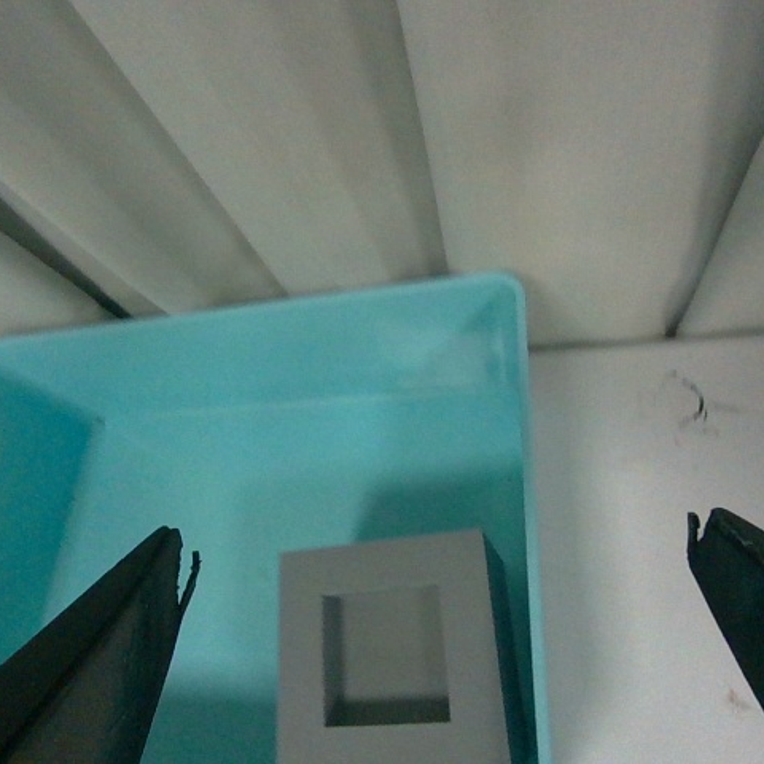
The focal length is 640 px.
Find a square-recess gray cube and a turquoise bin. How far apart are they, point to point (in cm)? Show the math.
Square-recess gray cube: pixel (389, 669), depth ≈ 25.8 cm
Turquoise bin: pixel (269, 428), depth ≈ 40.7 cm
Gap in the image plane ≈ 11.3 cm
Depth gap = 40.7 - 25.8 = 14.9 cm
Straight-line distance = sqrt(gap in the image plane^2 + depth gap^2) = sqrt(11.3^2 + 14.9^2) = 18.7 cm
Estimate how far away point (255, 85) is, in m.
0.19
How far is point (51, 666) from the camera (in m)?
0.07
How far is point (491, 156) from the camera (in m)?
0.21
